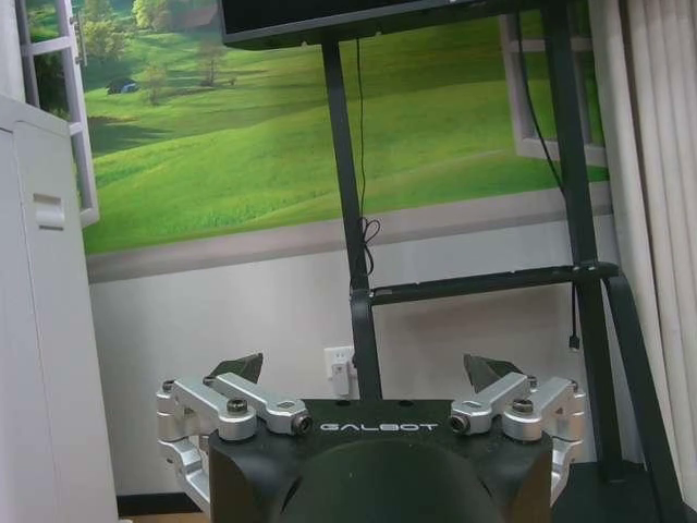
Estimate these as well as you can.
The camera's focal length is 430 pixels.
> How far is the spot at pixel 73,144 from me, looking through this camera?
~121.8 centimetres
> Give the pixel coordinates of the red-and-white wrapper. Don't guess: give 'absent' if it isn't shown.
absent
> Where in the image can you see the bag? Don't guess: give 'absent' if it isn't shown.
absent
